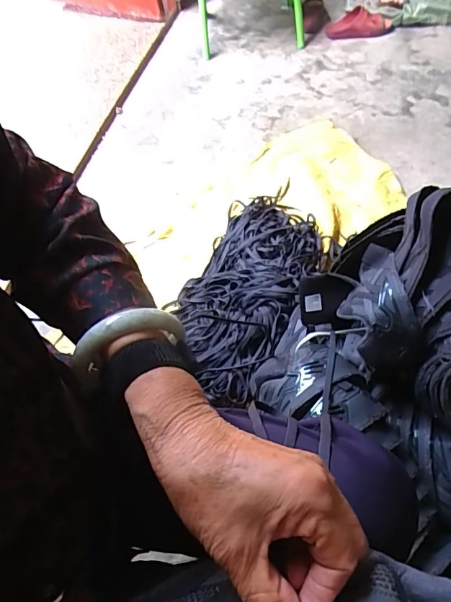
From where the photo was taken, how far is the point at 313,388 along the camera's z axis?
538mm

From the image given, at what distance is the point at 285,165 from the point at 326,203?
0.652 ft

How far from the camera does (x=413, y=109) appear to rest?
1.30 m

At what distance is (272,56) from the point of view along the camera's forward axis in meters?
1.54

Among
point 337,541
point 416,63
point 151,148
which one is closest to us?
point 337,541

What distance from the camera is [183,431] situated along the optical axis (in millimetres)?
226

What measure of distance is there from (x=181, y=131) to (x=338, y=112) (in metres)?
0.48

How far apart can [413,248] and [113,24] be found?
5.966 ft

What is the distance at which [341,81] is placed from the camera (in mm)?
1427

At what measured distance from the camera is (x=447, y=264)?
0.53 meters

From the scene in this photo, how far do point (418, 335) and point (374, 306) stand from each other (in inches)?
2.77

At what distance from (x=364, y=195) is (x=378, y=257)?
44.4cm

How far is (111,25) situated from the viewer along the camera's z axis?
6.191 ft

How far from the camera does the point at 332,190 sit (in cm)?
113.2

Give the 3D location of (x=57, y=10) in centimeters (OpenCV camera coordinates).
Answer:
(-69.8, -121.2, 196.3)

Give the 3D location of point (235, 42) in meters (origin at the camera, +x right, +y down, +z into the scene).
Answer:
(0.049, -0.919, 1.624)

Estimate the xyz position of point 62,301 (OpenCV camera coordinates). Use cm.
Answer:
(-10.0, 0.3, 27.3)

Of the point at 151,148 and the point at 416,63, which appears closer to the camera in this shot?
the point at 151,148

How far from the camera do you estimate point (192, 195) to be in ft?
3.84

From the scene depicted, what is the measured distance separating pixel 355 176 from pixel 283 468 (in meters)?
1.07

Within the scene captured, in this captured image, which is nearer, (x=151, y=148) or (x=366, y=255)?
(x=366, y=255)

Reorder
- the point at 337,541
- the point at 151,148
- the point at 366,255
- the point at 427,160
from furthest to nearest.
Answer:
the point at 151,148 > the point at 427,160 > the point at 366,255 > the point at 337,541

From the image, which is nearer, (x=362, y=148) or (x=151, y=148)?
(x=362, y=148)
